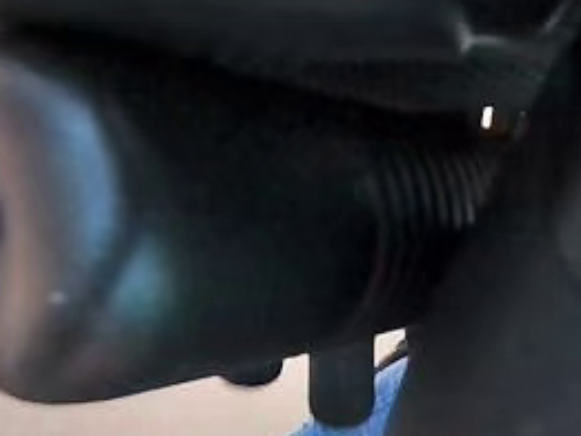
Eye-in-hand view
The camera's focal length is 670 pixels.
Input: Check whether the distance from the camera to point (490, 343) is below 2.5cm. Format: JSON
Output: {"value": false}
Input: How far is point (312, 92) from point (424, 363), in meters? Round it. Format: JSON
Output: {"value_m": 0.03}
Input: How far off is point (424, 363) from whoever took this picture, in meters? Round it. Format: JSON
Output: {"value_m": 0.07}
